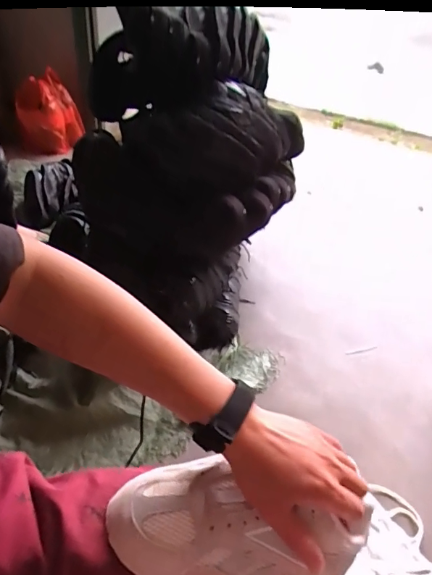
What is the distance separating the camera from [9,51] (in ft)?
4.561

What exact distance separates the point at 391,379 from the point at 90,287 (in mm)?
936

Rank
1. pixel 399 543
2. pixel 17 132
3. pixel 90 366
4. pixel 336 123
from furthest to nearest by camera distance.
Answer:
pixel 336 123, pixel 17 132, pixel 399 543, pixel 90 366

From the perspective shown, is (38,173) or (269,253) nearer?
(38,173)

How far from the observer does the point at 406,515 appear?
0.858 metres

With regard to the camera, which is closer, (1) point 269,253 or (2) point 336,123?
(1) point 269,253

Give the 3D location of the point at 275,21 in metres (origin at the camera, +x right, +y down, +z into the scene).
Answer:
(0.170, -0.759, 1.239)

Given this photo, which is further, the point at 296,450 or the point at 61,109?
the point at 61,109

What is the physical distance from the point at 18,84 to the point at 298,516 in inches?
60.88

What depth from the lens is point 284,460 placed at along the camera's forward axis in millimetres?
375

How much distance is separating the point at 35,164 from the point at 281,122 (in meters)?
0.968

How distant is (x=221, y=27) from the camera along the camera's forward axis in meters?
0.804

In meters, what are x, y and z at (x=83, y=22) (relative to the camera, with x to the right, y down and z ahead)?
(-0.421, -0.845, 1.383)

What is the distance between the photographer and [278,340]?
1.180 metres

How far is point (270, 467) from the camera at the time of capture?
374mm

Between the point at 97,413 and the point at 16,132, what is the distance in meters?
1.045

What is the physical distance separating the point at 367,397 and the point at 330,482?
72.7 centimetres

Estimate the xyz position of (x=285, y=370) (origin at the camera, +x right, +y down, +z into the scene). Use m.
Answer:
(0.176, 0.211, 1.103)

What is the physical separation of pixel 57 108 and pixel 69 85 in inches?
3.60

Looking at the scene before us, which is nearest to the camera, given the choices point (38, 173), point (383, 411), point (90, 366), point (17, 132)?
point (90, 366)

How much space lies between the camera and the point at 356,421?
3.285 feet

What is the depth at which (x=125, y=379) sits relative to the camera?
1.234 feet

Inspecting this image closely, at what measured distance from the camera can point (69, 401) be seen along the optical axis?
91.7 centimetres
